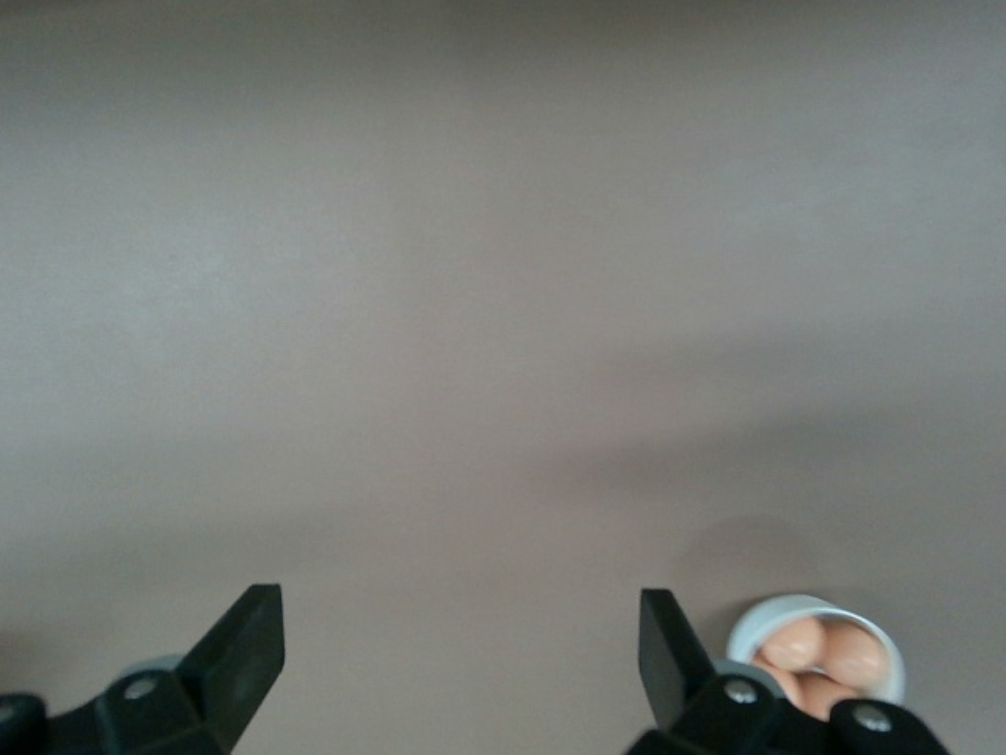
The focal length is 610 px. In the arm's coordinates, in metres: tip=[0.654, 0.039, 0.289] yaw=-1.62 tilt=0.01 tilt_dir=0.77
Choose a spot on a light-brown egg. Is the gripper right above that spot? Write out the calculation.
Light-brown egg: pixel (822, 691)
Spot straight below the gripper: (491, 418)
Error right in the picture ≈ 0.239 m
Error up in the picture ≈ -0.200 m
Picture right, in the arm's axes = (cos(yaw), sin(yaw)) = (cos(-1.62), sin(-1.62)) = (-0.049, -0.999)
Picture up, in the arm's axes = (-sin(yaw), cos(yaw)) = (0.999, -0.049)
Move = error right * picture right + error up * picture up = 0.239 * (-0.049, -0.999) + (-0.200) * (0.999, -0.049) = (-0.212, -0.229) m
Goal = tip + move = (0.654, 0.039) + (-0.212, -0.229) = (0.442, -0.190) m
Distance to move = sqrt((-0.212)^2 + (-0.229)^2) = 0.312 m
Lined up (within 0.02 m)? 0.312 >= 0.02, so no
